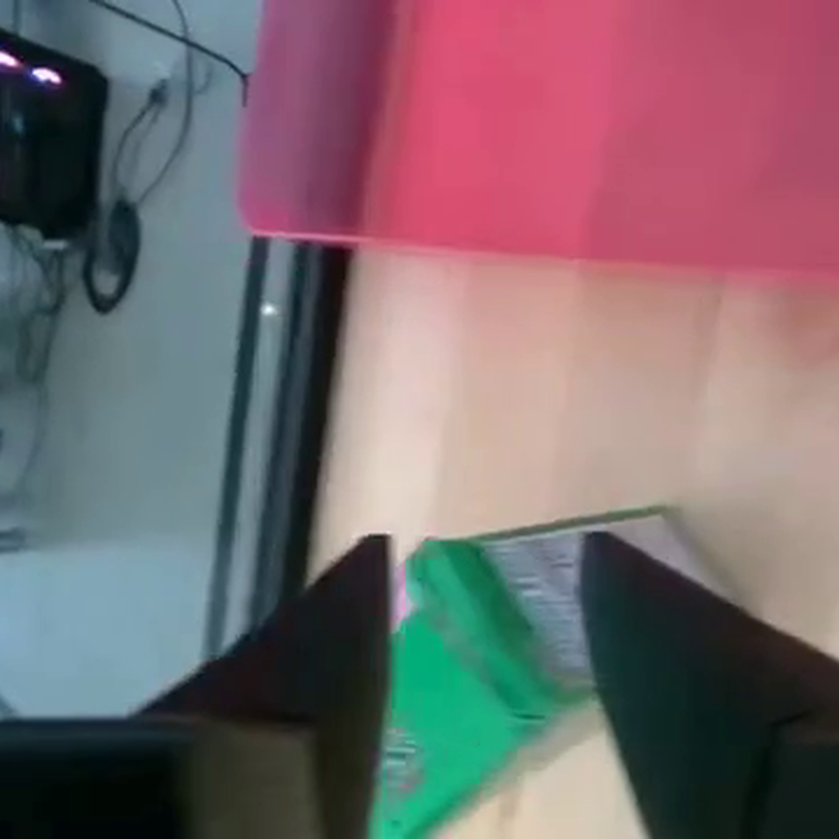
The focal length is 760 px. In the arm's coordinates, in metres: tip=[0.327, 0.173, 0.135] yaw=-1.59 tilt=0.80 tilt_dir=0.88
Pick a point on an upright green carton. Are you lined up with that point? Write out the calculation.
Upright green carton: at (467, 665)
Where the gripper would land if lowered straight down: (751, 534)
Gap right in the picture: about -0.019 m
Gap up in the picture: about -0.021 m
Picture right, in the arm's axes = (cos(yaw), sin(yaw)) = (cos(-1.59), sin(-1.59)) = (-0.019, -1.000)
Picture up, in the arm's axes = (-sin(yaw), cos(yaw)) = (1.000, -0.019)
Move = gap right * picture right + gap up * picture up = -0.019 * (-0.019, -1.000) + (-0.021) * (1.000, -0.019) = (-0.021, 0.019) m
New position = tip + move = (0.327, 0.173) + (-0.021, 0.019) = (0.306, 0.192) m
Length of the move = sqrt((-0.021)^2 + 0.019^2) = 0.028 m
Lined up (within 0.02 m)? 0.028 >= 0.02, so no
